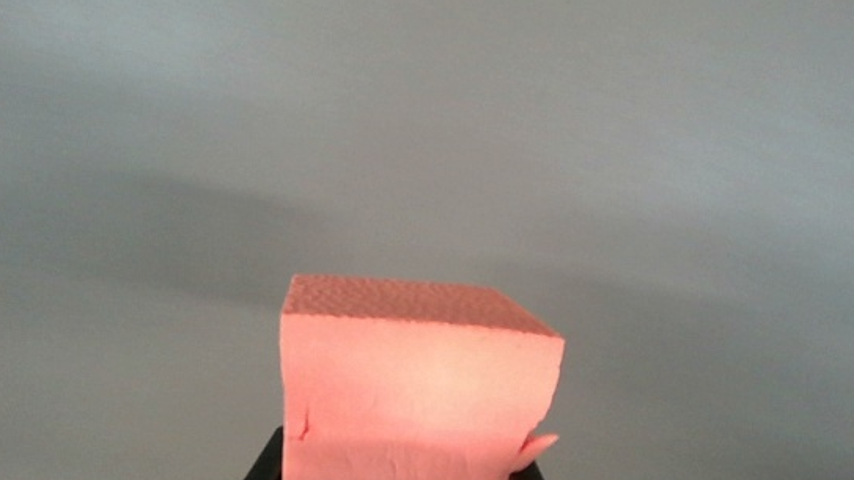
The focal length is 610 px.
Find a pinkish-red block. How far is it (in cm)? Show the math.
Pixel: (422, 383)
Edges: (285, 444), (539, 452)
Size in the image = √((539 − 285)² + (452 − 444)²) = 254 px
Actual size ≈ 5.7 cm
Depth = focal length × actual size / size in the image = 610 × 5.7 / 254 = 13.7 cm
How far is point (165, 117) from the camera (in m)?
0.36
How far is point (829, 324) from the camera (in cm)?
37.7
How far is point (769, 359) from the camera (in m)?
0.38
